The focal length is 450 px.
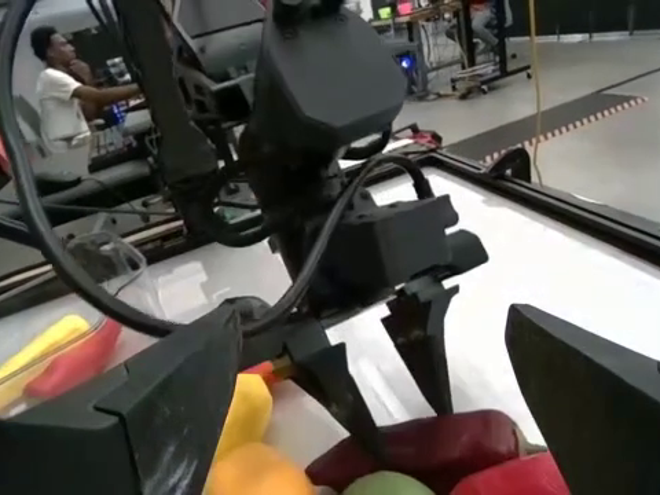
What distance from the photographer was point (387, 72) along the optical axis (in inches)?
7.55

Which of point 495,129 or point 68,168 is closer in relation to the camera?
point 68,168

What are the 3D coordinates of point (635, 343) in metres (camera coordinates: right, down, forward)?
(0.216, 0.067, 0.309)

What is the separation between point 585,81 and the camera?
14.123 feet

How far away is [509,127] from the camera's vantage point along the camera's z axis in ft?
11.876

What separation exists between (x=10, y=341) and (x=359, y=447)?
475 mm

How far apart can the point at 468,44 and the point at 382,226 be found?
5326mm

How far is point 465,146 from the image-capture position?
3.437 meters

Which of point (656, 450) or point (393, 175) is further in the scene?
point (393, 175)

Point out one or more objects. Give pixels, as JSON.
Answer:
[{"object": "person", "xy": [61, 83]}]

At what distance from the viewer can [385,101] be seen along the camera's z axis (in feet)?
0.609

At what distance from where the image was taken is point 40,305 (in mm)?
581

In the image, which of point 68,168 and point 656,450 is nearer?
point 656,450

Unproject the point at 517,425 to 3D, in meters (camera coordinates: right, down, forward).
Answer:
(0.118, 0.112, 0.275)

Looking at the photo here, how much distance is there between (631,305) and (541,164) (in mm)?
2896

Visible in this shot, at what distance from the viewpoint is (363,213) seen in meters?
0.229

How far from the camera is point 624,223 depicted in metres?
0.421

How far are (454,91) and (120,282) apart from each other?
4.994 meters
